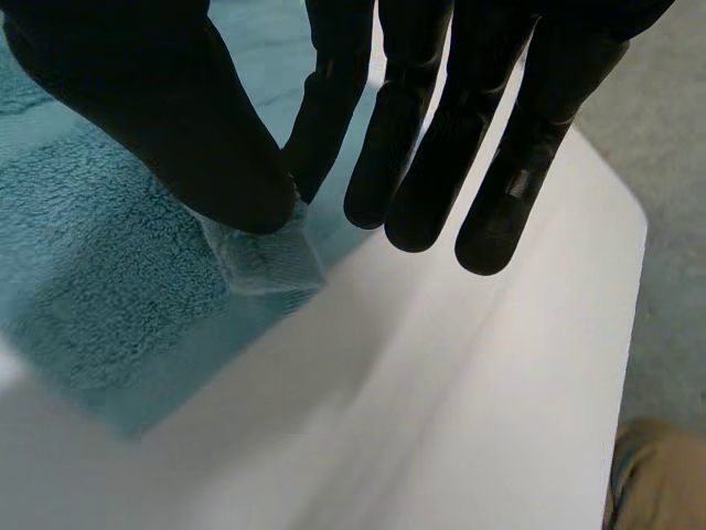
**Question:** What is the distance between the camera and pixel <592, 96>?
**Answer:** Approximately 57.4cm.

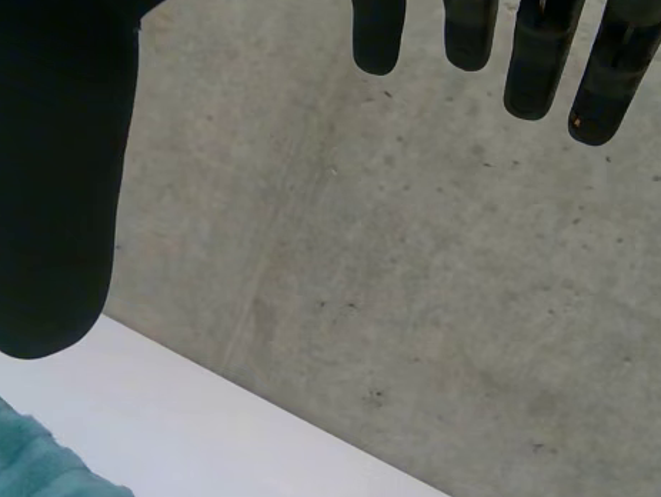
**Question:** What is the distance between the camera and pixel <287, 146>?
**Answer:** Approximately 72.8cm.

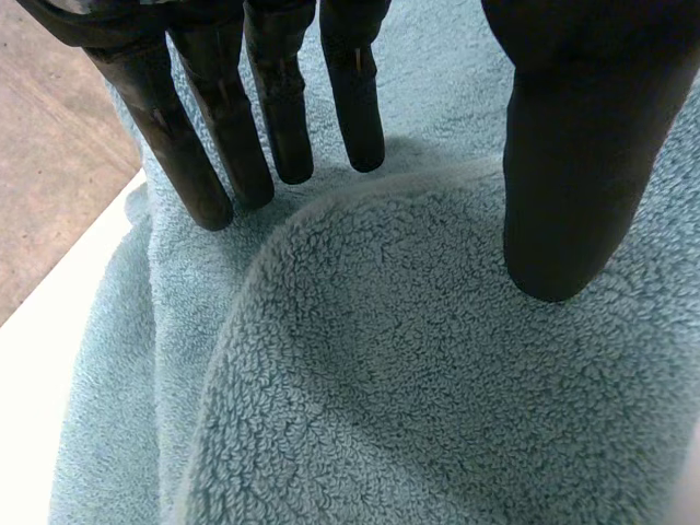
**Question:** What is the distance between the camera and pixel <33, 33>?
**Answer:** Approximately 53.4cm.

